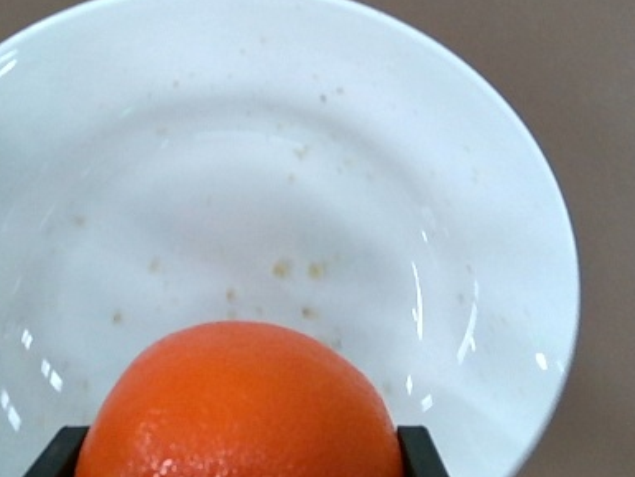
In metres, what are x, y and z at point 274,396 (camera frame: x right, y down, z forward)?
(-0.008, 0.030, 0.124)

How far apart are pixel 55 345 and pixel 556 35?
20.3 centimetres

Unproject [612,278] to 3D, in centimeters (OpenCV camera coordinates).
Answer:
(11.4, 1.5, 25.4)

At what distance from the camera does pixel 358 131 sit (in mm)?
197

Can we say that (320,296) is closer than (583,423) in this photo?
Yes

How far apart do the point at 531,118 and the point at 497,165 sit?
0.149 feet

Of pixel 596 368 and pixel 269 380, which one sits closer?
pixel 269 380

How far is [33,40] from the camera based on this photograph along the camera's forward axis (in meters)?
0.160

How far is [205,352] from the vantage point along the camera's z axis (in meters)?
0.133

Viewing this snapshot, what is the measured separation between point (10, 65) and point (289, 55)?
7.5cm

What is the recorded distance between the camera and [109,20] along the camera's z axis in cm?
16.1

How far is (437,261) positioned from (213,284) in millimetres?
78

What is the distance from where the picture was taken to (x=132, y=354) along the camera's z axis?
0.232 meters

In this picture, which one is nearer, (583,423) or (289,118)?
(289,118)

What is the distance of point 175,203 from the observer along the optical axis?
0.213 metres

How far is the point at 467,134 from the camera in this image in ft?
0.612

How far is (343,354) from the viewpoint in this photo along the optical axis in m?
0.238
